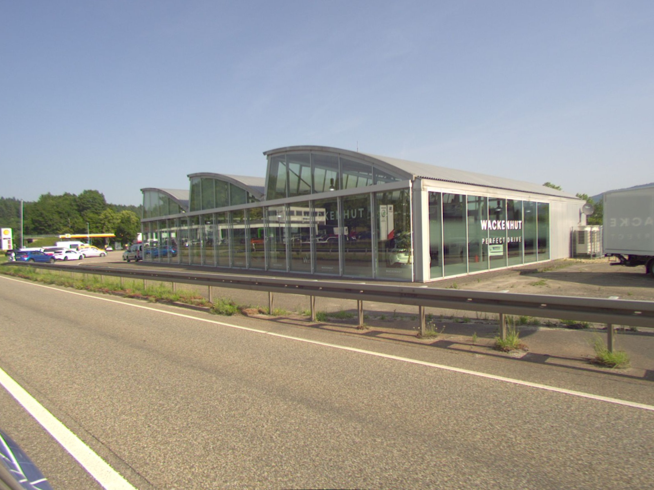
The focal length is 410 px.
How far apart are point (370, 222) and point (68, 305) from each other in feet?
35.8

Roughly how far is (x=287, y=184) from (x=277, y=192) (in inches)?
74.2

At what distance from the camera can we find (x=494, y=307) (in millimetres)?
5711

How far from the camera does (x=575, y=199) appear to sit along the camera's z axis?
27811 millimetres

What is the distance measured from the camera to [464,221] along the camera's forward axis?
17674 mm

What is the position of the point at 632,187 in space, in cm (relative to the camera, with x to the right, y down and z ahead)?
(1219, -223, 1620)

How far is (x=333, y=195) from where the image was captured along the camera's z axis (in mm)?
18659

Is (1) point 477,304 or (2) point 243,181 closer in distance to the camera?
(1) point 477,304

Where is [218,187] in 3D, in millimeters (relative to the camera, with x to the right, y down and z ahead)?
(-7202, -3719, 27217)

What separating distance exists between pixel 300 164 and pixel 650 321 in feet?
58.7

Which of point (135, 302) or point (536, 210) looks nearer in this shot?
point (135, 302)

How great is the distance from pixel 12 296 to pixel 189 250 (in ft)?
53.3

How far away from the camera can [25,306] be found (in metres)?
11.5

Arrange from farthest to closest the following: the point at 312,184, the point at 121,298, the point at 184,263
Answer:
the point at 184,263, the point at 312,184, the point at 121,298

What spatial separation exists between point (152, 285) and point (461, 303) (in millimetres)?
11348

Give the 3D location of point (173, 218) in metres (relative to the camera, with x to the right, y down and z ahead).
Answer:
(-11.98, -2.02, 31.95)

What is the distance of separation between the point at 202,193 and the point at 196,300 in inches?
744

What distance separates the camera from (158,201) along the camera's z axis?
34665 millimetres

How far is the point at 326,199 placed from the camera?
19.8 meters

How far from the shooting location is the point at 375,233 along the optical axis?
17229 mm

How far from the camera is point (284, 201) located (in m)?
21.4

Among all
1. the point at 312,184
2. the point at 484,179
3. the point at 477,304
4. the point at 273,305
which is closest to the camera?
the point at 477,304

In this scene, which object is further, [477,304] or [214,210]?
[214,210]
